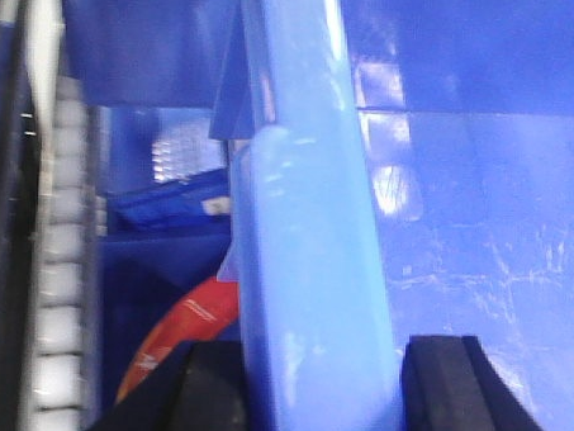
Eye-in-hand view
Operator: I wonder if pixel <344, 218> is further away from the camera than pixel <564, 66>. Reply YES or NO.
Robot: NO
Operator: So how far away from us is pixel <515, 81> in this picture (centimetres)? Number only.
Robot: 31.3
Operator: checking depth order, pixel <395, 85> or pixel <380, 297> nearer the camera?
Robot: pixel <380, 297>
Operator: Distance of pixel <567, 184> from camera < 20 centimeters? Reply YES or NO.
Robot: NO
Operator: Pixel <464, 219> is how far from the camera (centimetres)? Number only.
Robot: 31.0
